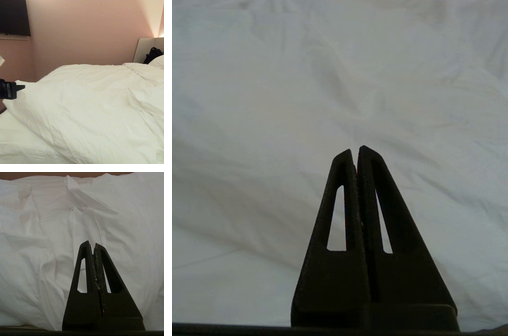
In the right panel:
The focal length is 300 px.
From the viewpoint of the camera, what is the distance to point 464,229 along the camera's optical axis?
33.5cm

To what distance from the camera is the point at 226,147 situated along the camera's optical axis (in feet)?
1.102

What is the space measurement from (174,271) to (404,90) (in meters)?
0.365

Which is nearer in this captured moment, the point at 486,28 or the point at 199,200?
the point at 199,200

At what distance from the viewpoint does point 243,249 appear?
0.347 meters

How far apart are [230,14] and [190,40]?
78mm

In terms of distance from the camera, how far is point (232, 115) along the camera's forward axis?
0.355 meters

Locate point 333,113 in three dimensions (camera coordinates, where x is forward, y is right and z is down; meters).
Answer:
(0.387, -0.008, -0.069)

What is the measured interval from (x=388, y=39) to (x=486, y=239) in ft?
1.064

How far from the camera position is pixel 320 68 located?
16.77 inches

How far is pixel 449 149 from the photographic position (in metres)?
0.357

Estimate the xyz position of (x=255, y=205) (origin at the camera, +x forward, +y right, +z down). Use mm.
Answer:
(328, -93, 42)

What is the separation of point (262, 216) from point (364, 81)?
226mm

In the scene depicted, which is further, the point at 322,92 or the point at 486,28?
the point at 486,28

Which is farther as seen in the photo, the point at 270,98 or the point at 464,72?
the point at 464,72

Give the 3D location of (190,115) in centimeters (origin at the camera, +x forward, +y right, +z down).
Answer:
(34.6, -17.4, -6.0)

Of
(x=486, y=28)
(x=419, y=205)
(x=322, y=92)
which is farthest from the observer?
(x=486, y=28)

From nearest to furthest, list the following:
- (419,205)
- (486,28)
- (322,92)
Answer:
(419,205), (322,92), (486,28)

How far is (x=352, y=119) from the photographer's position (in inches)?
15.00

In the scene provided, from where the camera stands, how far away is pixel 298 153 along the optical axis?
34.2cm

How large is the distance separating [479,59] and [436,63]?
16.0 cm

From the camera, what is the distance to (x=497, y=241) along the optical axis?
1.109 ft

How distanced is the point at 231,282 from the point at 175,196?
0.119m
